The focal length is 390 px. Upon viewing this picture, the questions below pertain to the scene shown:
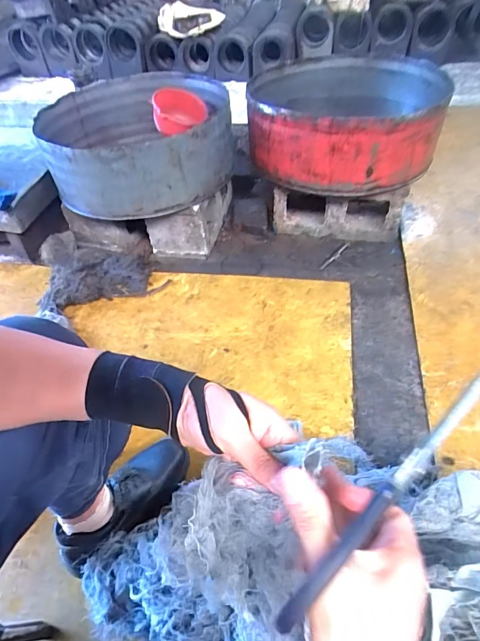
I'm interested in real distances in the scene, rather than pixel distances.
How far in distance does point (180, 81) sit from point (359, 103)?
581mm

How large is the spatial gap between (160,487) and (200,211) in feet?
2.389

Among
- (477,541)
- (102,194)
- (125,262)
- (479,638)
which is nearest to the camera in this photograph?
(479,638)

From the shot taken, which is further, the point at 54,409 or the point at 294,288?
the point at 294,288

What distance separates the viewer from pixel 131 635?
1.907 ft

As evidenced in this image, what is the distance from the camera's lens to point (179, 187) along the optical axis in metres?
1.027

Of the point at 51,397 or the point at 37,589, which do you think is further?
the point at 37,589

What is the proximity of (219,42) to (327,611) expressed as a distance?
2647 mm

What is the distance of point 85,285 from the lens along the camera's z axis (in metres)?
1.069

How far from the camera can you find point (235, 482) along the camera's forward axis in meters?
0.286

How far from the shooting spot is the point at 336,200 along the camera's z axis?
3.658ft

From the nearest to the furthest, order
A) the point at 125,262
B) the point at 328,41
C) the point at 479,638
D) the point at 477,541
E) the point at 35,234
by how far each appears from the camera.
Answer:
1. the point at 479,638
2. the point at 477,541
3. the point at 125,262
4. the point at 35,234
5. the point at 328,41

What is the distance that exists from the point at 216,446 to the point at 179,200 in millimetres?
883

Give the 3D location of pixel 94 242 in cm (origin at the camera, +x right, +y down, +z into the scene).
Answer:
(-46.1, -24.5, 122.9)

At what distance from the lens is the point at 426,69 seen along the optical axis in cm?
114.7

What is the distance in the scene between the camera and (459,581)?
0.432 m

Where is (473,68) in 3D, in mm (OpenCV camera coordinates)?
(1288, -1387, 2145)

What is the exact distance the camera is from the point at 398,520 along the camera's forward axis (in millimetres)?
250

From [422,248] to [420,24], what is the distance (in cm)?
189.6

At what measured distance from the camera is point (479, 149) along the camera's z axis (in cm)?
154.6

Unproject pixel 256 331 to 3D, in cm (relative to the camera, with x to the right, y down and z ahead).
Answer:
(4.1, 2.8, 98.3)

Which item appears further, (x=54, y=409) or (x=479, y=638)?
(x=479, y=638)

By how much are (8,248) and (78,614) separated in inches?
42.65
